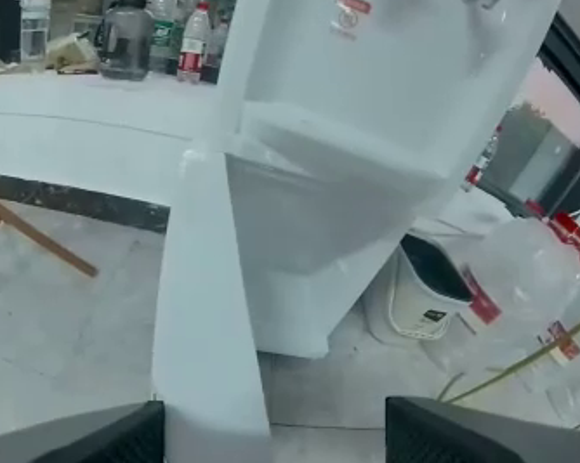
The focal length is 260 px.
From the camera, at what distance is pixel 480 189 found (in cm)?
93.3

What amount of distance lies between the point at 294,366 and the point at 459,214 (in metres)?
0.646

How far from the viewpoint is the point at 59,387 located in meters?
0.317

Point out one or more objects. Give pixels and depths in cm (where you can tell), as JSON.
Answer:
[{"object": "white water dispenser", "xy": [391, 99]}, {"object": "white bin", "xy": [429, 290], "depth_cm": 52.8}]

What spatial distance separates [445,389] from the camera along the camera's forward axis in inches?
22.96

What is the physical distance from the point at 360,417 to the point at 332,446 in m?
0.096

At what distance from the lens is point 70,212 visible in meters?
0.668

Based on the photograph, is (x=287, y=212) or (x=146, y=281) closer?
(x=287, y=212)

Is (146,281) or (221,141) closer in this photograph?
(221,141)

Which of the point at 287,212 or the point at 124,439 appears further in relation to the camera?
the point at 287,212

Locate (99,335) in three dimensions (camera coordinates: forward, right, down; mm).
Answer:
(428, -386, 197)

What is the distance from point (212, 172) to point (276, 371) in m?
0.464

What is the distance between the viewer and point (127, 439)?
0.167 ft

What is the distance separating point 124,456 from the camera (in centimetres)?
4.8

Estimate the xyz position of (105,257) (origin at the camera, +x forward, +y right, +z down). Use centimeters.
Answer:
(58.8, -47.5, 5.1)

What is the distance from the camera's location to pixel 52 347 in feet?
1.201

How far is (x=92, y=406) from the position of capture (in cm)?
31.9

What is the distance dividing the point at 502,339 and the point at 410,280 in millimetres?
322
